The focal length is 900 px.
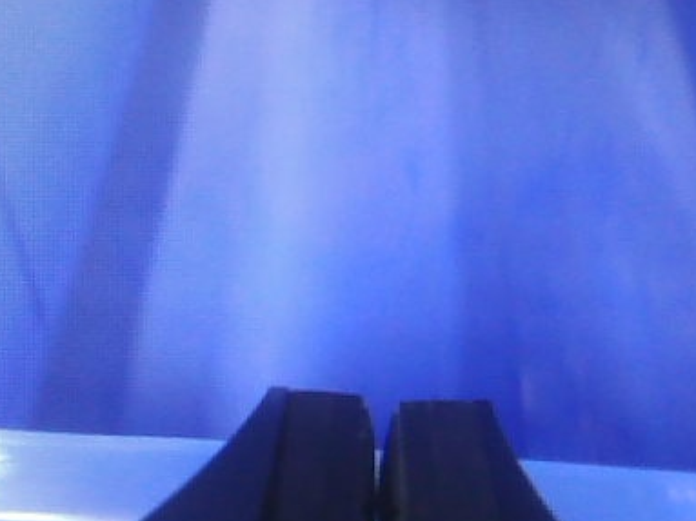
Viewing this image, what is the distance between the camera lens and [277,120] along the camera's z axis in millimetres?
455

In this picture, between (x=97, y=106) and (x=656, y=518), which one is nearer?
(x=656, y=518)

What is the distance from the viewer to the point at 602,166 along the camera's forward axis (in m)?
0.464

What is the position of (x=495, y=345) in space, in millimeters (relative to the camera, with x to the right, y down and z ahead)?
(63, 36, 381)

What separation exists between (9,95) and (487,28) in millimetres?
311

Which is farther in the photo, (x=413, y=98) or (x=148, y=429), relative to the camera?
(x=413, y=98)

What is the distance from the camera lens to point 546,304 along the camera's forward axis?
39.9 centimetres

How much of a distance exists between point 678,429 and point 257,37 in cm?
29.6

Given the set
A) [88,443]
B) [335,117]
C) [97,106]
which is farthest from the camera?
[335,117]

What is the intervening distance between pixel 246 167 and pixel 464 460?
343 millimetres

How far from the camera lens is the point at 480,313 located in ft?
1.285

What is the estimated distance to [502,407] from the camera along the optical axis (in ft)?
1.188

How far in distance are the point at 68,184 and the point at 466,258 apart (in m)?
0.177

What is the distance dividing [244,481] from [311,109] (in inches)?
15.15

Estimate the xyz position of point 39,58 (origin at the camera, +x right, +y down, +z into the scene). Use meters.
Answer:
(-0.111, -0.073, 0.326)

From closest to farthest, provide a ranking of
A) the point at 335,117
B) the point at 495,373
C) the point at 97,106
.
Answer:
the point at 495,373
the point at 97,106
the point at 335,117

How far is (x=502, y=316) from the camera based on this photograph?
391 millimetres

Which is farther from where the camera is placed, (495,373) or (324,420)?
(495,373)

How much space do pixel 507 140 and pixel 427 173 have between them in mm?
53

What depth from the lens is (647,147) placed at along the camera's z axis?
477 millimetres

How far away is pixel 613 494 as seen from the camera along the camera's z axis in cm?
16.5

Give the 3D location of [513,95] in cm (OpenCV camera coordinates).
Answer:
(9.1, -9.1, 49.2)

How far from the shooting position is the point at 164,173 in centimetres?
42.3
